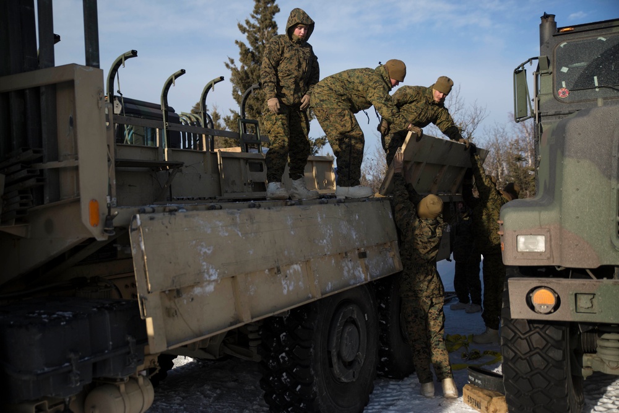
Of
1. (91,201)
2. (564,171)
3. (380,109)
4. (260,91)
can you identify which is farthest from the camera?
(260,91)

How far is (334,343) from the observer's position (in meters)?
4.33

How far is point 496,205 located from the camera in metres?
6.66

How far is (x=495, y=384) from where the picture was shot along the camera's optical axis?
14.6 ft

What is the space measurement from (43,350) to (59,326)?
113 millimetres

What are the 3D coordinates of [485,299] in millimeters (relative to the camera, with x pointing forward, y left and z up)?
(6527, -1921, -1013)

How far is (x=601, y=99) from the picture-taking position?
4812mm

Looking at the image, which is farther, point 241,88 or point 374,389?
point 241,88

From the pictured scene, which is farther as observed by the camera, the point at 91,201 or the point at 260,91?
the point at 260,91

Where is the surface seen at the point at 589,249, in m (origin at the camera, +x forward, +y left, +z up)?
(3.44, -1.61, -0.25)

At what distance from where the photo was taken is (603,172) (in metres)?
3.49

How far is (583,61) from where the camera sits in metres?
4.97

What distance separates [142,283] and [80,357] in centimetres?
40

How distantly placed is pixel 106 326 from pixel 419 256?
3.11m

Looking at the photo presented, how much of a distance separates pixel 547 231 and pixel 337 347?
1.72m

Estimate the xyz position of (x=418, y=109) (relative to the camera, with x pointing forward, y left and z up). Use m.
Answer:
(6.56, -1.19, 1.06)

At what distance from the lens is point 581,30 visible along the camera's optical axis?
5.06 metres

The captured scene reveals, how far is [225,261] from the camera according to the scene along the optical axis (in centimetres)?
311

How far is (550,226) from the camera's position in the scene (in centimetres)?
353

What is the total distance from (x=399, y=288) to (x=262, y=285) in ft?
7.59

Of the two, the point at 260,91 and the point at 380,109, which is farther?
the point at 260,91

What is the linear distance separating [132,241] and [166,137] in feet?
15.6

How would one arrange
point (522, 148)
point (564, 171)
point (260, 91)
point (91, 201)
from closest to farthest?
point (91, 201) < point (564, 171) < point (260, 91) < point (522, 148)
